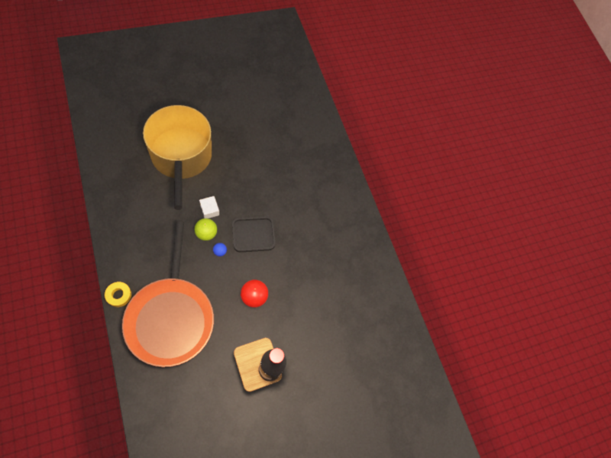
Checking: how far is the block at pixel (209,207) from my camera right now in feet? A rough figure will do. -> approx. 5 ft
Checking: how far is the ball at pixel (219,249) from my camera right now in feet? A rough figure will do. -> approx. 5 ft
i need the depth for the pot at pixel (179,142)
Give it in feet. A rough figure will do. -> approx. 5 ft
